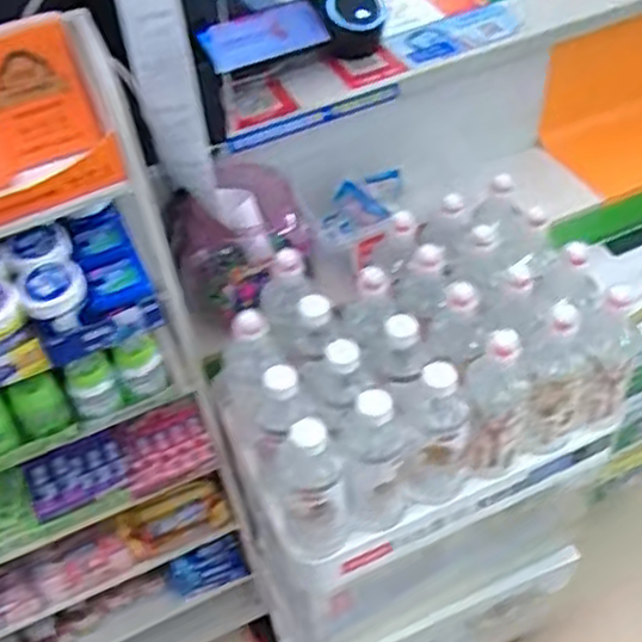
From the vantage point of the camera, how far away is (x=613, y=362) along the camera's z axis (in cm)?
85.6

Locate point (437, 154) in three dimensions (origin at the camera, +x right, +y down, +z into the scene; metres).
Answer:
(0.156, -0.225, 1.129)

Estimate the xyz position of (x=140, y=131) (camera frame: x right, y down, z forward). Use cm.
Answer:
(-17.1, -18.0, 78.6)

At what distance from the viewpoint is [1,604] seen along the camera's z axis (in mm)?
985

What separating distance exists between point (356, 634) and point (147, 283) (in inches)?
20.75

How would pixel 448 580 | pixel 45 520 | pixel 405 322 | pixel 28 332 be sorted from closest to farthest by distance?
pixel 28 332, pixel 405 322, pixel 45 520, pixel 448 580

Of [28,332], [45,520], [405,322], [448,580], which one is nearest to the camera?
[28,332]

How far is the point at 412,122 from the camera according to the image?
1.067 metres

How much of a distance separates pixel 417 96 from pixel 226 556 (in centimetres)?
64.1

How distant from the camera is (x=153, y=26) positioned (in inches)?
31.29

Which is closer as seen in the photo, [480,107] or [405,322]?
[405,322]

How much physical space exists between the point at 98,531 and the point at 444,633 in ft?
1.491

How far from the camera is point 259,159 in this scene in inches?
38.05

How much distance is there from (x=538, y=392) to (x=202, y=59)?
1.542 ft

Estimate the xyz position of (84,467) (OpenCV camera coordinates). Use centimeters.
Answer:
(-26.5, 16.2, 94.4)

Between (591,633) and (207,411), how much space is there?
728 mm

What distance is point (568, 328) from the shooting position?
79.9cm

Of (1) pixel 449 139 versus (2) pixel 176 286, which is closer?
(2) pixel 176 286

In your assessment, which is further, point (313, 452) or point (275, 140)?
point (275, 140)

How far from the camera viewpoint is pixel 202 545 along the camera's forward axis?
1.072 m

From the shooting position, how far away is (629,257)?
116.5 centimetres

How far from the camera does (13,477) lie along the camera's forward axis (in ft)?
3.002

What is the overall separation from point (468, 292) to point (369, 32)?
14.55 inches
